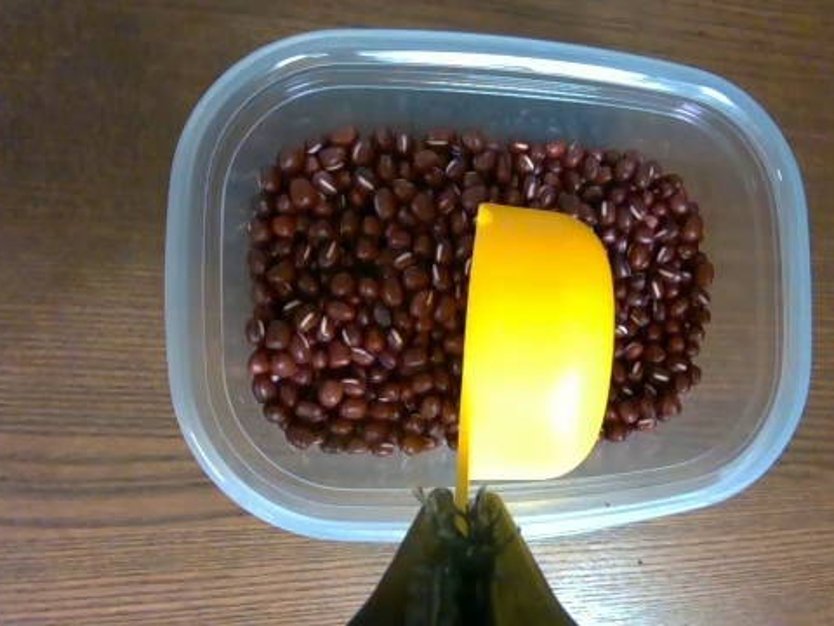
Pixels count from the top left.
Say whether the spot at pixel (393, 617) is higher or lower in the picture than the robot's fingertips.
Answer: lower
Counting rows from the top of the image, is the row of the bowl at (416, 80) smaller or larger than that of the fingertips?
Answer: smaller
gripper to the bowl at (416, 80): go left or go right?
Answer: left
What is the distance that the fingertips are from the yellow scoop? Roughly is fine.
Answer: 4 centimeters
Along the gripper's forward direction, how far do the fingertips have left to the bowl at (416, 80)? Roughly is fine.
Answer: 8 centimeters
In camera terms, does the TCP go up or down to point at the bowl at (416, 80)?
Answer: up
